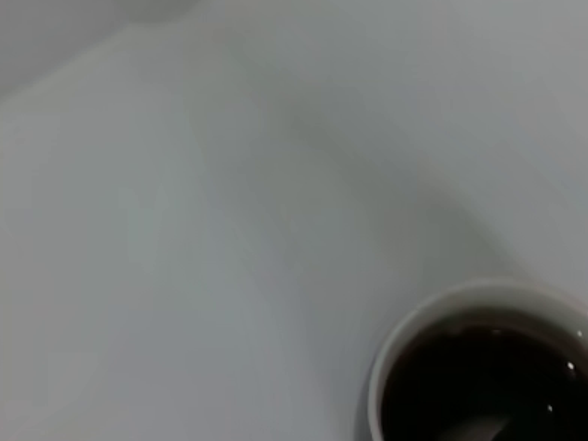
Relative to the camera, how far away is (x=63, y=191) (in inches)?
15.98

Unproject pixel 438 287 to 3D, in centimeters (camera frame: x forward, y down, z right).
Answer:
(36.7, 2.7, 5.9)

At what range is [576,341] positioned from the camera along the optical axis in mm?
283

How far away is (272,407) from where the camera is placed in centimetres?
35.3

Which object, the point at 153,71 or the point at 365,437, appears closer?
the point at 365,437

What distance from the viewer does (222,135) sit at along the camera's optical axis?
0.410 meters

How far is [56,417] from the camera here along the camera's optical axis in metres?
0.360

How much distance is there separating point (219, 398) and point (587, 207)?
0.169 m

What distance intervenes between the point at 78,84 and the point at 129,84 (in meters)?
0.024

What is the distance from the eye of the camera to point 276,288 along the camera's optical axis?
37.4 cm

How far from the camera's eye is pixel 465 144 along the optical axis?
0.394 metres

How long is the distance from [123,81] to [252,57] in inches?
2.42

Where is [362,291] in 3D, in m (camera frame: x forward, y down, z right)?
(0.369, 0.029, 0.028)

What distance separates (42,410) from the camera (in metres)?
0.362

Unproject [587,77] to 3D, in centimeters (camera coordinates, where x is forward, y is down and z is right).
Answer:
(40.3, -6.4, 13.2)

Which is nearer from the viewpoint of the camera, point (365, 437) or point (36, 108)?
point (365, 437)

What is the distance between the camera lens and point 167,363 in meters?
0.365

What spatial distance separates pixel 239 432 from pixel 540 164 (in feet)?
0.553

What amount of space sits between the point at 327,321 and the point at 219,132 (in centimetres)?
10.4

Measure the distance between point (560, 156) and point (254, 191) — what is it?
13.3cm
